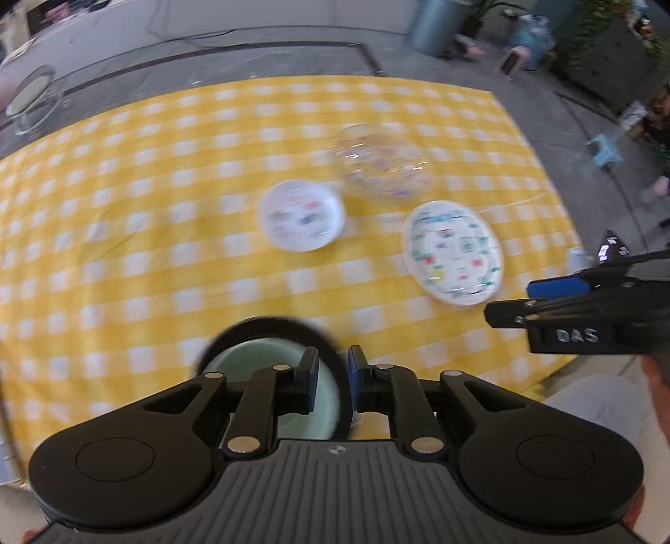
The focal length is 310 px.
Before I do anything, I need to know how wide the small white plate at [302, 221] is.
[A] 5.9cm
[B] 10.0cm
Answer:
[B] 10.0cm
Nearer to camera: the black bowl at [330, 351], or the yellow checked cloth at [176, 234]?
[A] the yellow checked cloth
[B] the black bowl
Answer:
[B] the black bowl
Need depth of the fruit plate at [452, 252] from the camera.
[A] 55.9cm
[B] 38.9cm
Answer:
[B] 38.9cm
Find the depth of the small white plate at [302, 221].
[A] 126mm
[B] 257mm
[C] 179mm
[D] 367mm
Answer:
[D] 367mm
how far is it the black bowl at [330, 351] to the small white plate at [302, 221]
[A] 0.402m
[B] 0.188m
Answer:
[B] 0.188m
